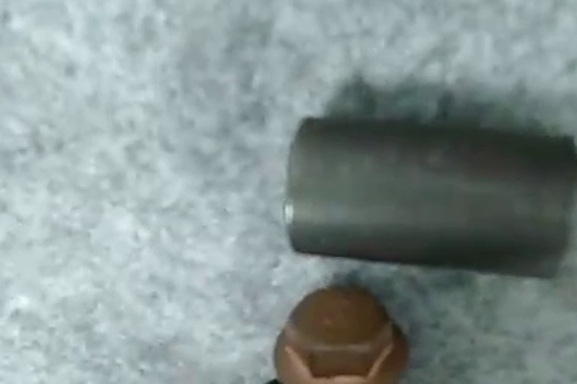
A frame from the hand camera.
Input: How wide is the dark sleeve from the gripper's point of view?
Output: 0.7 inches
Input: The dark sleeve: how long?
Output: 1.4 inches
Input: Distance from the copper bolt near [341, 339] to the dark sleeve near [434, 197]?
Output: 1.1 inches
